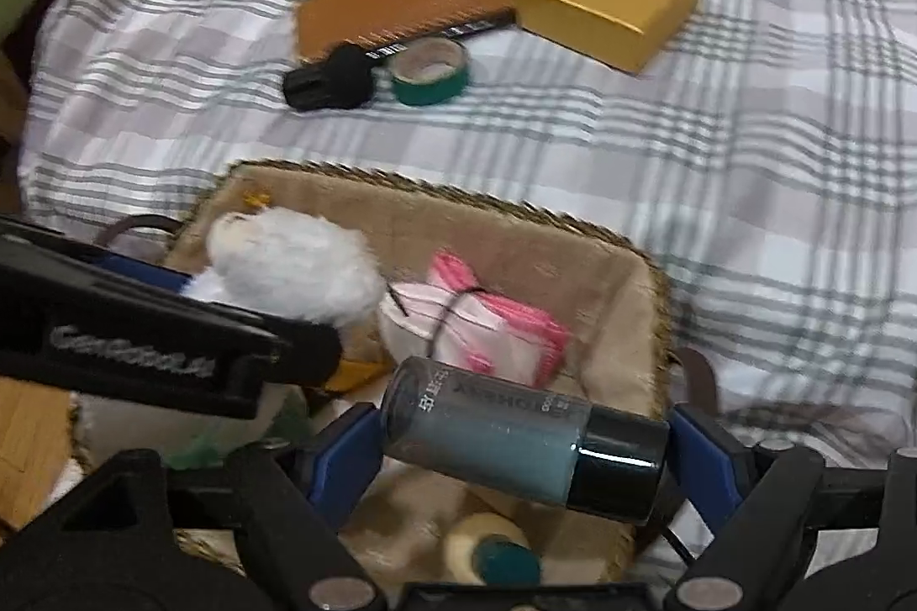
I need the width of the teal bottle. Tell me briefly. Somewhere near 2 centimeters.
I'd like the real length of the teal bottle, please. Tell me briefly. Around 6 centimeters, longest side.
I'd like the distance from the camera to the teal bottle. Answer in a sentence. It's 13 centimeters away.
